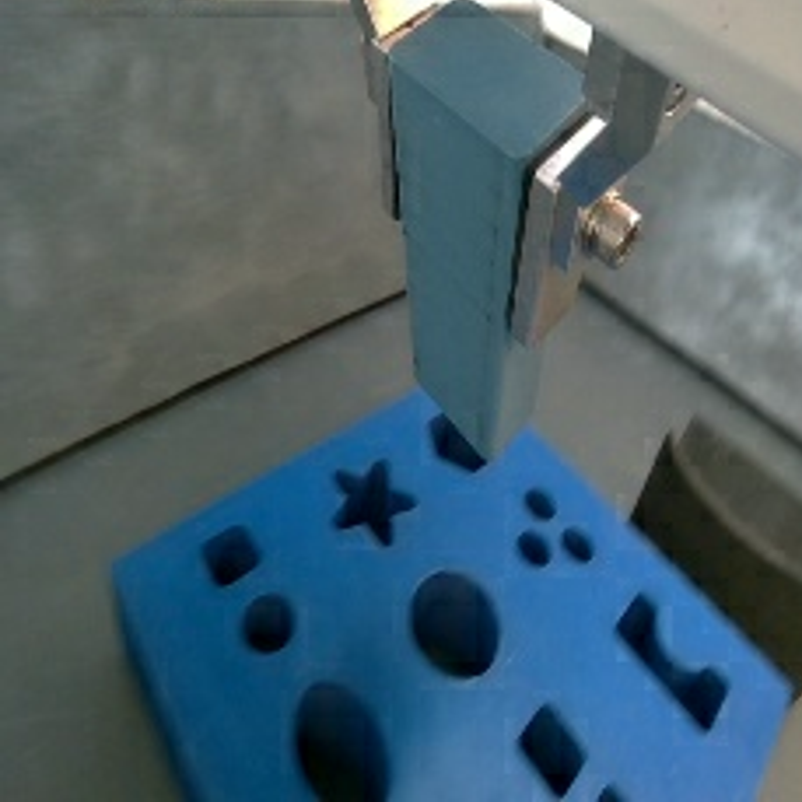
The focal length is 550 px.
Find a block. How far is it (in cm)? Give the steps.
Position in the image: (390, 611)
Endpoints: (117, 597), (702, 597)
Apparent size = 702 - 117 = 585 px
Physical size ≈ 28.4 cm
Distance = focal length * physical size / apparent size = 550 * 28.4 / 585 = 26.7 cm
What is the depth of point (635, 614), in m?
0.29
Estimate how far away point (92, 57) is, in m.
0.35
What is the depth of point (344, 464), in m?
0.30
